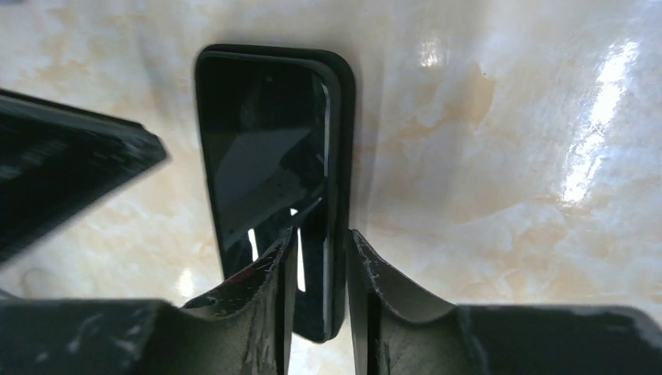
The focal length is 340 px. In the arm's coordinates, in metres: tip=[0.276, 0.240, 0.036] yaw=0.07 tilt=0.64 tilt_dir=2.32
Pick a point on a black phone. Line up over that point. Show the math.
Black phone: pixel (274, 91)
Going straight down, the gripper lands at: (322, 235)
Offset right in the picture ~ -0.020 m
Offset up in the picture ~ 0.061 m
Picture right, in the arm's axes = (cos(yaw), sin(yaw)) = (cos(0.07), sin(0.07)) = (0.998, 0.070)
Picture up, in the arm's axes = (-sin(yaw), cos(yaw)) = (-0.070, 0.998)
Move = offset right * picture right + offset up * picture up = -0.020 * (0.998, 0.070) + 0.061 * (-0.070, 0.998) = (-0.024, 0.059) m
New position = tip + move = (0.276, 0.240) + (-0.024, 0.059) = (0.252, 0.299) m
Distance to move = sqrt((-0.024)**2 + 0.059**2) = 0.064 m
Already lined up (within 0.02 m)? 0.064 >= 0.02, so no
